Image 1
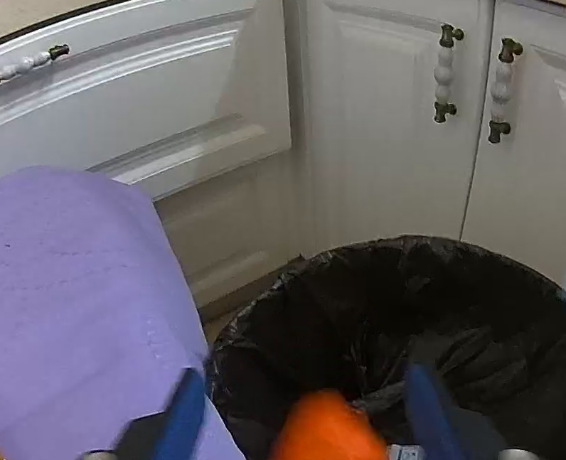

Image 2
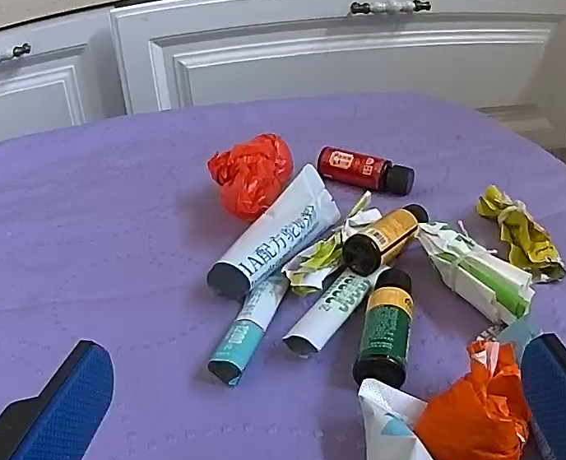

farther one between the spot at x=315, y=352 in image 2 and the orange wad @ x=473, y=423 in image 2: spot at x=315, y=352 in image 2
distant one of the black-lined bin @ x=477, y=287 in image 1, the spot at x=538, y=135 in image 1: spot at x=538, y=135 in image 1
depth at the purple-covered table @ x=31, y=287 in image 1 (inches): 8
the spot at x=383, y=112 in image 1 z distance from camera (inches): 23
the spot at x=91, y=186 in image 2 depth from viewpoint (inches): 16
